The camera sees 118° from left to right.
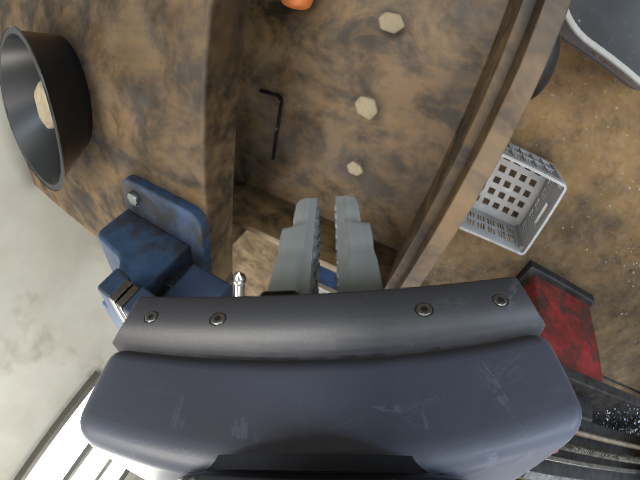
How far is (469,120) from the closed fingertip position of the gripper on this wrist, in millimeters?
174

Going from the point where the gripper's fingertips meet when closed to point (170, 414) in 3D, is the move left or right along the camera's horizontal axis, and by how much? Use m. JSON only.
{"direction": "left", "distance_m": 0.034}

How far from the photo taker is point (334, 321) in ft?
0.229

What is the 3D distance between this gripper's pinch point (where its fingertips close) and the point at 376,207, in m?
0.250

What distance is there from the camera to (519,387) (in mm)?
47

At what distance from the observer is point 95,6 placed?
0.609 feet

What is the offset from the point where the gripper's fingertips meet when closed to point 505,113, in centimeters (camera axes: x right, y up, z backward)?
(12.8, 7.6, -1.8)

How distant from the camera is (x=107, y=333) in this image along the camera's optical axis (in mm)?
1024

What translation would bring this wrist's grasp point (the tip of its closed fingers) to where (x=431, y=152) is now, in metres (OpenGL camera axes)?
(0.121, 0.085, -0.163)

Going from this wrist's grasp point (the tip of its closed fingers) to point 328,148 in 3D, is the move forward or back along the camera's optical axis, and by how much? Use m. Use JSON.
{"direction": "forward", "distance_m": 0.214}

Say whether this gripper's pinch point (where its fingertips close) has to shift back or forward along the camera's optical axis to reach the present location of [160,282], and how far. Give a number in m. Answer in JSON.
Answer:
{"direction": "forward", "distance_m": 0.121}

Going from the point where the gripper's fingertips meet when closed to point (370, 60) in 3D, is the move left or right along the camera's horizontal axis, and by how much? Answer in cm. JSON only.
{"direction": "right", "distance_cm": 4.9}

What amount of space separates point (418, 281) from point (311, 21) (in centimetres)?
30.5

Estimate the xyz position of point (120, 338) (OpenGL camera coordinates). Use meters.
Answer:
(-0.053, -0.026, -0.068)

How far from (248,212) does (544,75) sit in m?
0.382

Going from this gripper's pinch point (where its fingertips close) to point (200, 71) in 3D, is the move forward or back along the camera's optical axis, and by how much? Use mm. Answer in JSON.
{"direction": "forward", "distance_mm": 35}

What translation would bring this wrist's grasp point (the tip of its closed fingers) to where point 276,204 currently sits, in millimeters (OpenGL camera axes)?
(-67, 37, -283)

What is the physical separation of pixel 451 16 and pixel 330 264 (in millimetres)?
314

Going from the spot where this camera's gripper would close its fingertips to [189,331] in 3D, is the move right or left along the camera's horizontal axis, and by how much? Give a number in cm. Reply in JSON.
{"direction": "left", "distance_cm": 3.6}

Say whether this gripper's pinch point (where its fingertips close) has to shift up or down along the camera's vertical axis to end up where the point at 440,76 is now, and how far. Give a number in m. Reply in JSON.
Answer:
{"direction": "up", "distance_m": 0.153}
